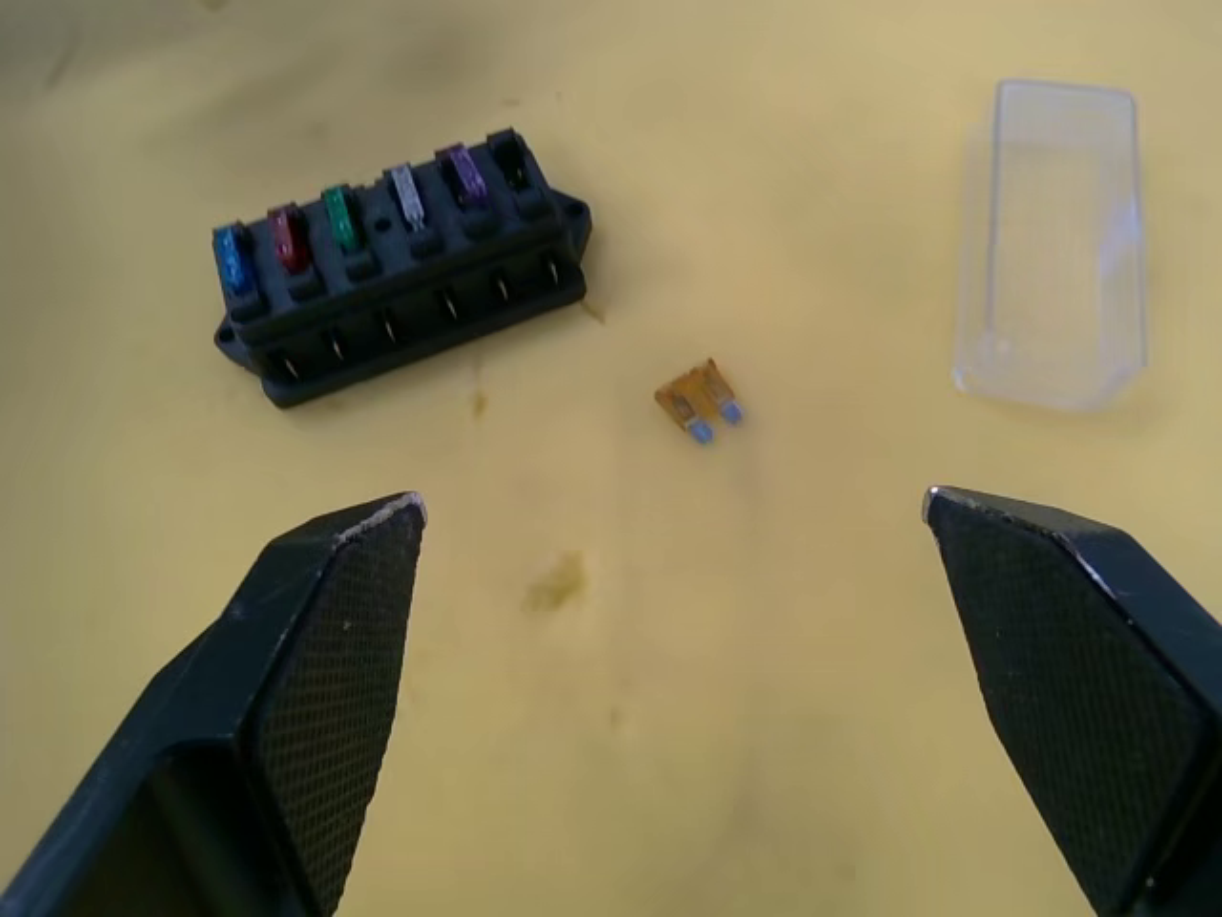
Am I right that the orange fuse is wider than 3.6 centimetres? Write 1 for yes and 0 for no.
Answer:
0
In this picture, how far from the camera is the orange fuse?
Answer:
19.4 centimetres
